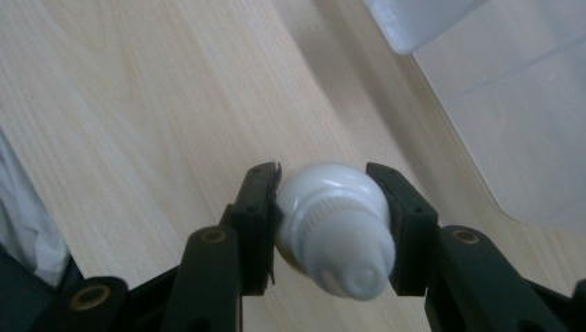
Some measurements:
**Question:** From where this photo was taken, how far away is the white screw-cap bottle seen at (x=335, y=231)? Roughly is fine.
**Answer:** 7 cm

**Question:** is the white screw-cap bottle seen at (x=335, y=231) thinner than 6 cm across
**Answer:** yes

